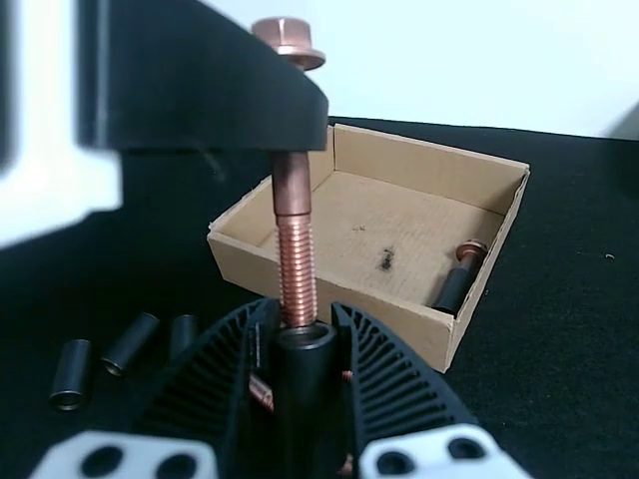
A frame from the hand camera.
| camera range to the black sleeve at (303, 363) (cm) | 11 |
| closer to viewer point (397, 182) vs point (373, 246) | point (373, 246) |
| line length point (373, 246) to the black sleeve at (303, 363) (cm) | 20 |
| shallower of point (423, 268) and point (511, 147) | point (423, 268) |
